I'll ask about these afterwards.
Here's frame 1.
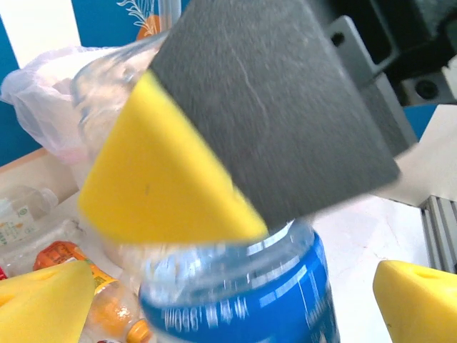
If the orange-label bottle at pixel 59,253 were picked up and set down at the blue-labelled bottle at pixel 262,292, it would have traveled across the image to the right.
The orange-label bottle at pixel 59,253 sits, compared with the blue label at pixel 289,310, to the left in the photo.
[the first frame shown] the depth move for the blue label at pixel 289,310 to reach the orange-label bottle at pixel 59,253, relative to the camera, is farther
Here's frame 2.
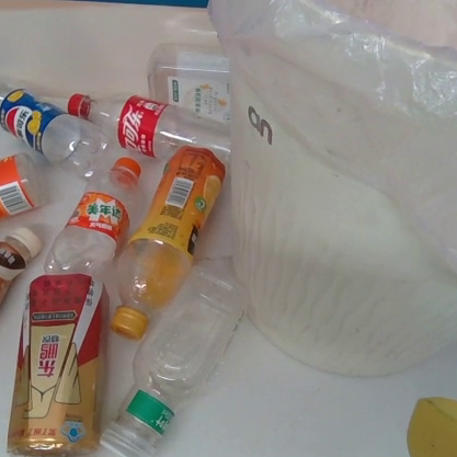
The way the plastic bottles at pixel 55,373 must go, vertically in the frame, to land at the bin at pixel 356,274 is up.
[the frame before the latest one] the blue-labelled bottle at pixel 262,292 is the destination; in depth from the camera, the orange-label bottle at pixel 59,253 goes closer
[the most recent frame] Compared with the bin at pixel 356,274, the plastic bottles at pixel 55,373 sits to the left in the photo.
